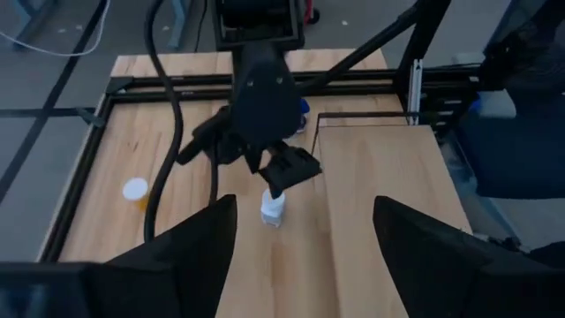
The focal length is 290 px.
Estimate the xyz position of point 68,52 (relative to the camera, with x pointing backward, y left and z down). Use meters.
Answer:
(-2.346, 1.793, -0.905)

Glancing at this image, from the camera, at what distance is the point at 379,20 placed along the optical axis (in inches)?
98.36

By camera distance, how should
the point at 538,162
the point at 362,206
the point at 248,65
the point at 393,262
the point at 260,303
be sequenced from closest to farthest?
the point at 393,262 → the point at 248,65 → the point at 362,206 → the point at 260,303 → the point at 538,162

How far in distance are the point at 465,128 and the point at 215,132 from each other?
1053 millimetres

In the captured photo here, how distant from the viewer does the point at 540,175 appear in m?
0.943

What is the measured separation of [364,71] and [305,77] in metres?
0.162

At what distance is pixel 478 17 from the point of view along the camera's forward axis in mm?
2415

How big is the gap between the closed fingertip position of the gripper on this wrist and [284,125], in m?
0.157

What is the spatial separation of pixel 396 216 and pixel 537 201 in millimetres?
1865

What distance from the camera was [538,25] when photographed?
25.13 inches

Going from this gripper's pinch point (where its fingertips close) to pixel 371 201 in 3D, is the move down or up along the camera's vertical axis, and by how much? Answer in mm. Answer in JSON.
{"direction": "down", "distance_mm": 40}

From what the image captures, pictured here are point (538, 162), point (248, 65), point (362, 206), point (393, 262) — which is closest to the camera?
point (393, 262)

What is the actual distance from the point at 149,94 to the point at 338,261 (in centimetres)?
63.1

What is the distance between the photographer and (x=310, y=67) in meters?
0.796

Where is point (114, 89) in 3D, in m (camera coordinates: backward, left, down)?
(-0.732, 0.439, -0.186)

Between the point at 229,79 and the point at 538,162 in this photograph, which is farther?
the point at 538,162

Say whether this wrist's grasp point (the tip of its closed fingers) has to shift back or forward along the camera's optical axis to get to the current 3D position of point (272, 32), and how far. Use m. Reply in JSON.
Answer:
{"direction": "forward", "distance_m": 0.158}

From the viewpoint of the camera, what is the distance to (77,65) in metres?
2.248

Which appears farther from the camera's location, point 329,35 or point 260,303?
point 329,35

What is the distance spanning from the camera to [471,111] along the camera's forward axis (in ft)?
2.579

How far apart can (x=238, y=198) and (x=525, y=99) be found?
4.110 feet

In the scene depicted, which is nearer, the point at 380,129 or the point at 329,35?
the point at 380,129

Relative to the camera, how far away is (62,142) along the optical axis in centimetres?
180.5

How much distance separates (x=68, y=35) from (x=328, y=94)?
279.6 centimetres

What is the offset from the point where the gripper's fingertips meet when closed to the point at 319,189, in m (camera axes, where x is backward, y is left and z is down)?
(-0.488, -0.062, 0.039)

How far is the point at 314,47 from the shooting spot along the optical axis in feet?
7.571

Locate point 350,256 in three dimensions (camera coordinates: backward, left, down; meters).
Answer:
(-0.379, -0.087, 0.126)
